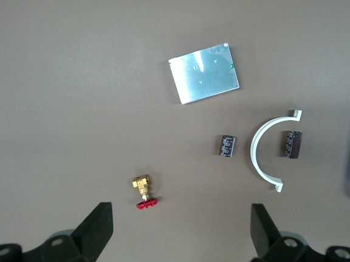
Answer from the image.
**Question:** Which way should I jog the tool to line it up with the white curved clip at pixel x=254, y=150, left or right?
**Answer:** Right.

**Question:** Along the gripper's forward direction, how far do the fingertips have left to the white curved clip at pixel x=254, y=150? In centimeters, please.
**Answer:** 37.9 centimeters.

